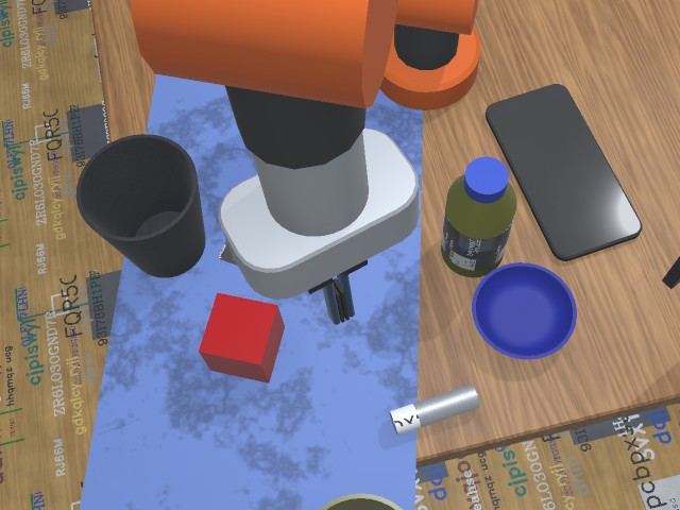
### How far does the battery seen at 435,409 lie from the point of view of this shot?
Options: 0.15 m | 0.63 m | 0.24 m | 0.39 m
0.63 m

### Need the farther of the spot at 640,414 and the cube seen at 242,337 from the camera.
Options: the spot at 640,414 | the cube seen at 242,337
the spot at 640,414

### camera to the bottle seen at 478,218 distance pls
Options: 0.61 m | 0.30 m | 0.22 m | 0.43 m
0.61 m

